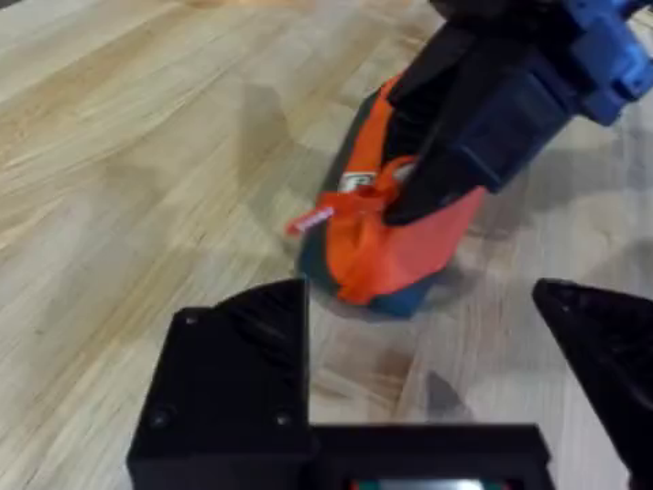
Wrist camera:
Query: How far is point (264, 173) from me, looking through this camera? Report lengths in centimetres. Just the number.
Result: 35.5
Query: Along the viewing direction, how far away is the bag at pixel (404, 245)? Report lengths in centimetres. Just the number.
Result: 26.4
Query: Would point (588, 53) be more than 10 centimeters from the camera in this shot? Return a boolean.
Result: True
Query: Looking at this photo, what's the depth of point (362, 398)? Report lengths in centimetres. Just the number.
Result: 26.3
